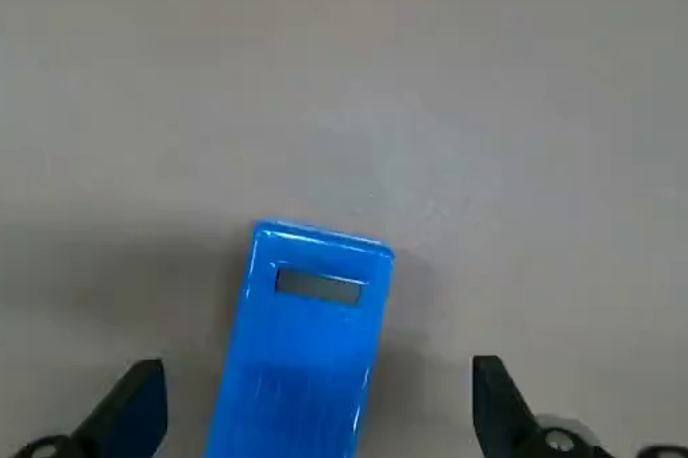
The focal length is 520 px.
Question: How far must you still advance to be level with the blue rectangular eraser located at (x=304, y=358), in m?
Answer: 0.025 meters

